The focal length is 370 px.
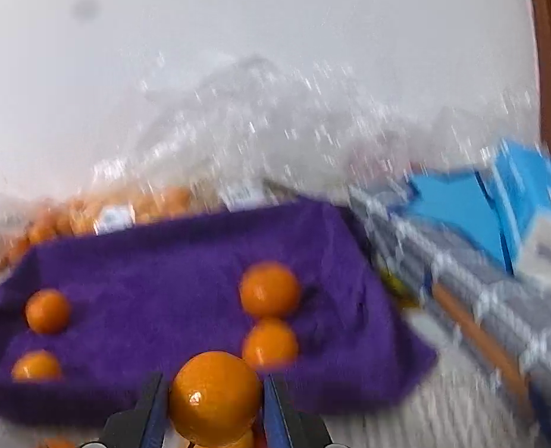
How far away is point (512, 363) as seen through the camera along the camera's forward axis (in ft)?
0.533

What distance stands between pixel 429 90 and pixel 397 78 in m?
0.051

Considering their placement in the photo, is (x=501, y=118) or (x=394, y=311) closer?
(x=394, y=311)

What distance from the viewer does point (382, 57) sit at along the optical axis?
441mm

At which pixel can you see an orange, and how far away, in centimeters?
(216, 401), 9.6 centimeters

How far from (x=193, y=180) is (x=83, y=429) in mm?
316

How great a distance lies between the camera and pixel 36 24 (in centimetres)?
39.0

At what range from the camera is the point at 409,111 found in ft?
1.482

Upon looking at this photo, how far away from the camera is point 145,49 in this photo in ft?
1.401

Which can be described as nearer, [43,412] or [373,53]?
[43,412]

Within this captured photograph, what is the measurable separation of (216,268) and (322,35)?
1.075 feet

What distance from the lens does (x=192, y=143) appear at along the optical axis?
0.445 m

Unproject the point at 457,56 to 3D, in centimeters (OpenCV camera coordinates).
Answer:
(26.2, -24.4, 43.5)

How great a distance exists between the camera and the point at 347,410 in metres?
0.175

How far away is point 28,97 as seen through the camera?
1.423ft

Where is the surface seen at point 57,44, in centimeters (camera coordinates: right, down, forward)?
(-28.8, -27.2, 40.9)

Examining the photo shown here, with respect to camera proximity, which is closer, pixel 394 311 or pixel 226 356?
pixel 226 356

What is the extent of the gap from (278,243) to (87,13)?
0.405 metres
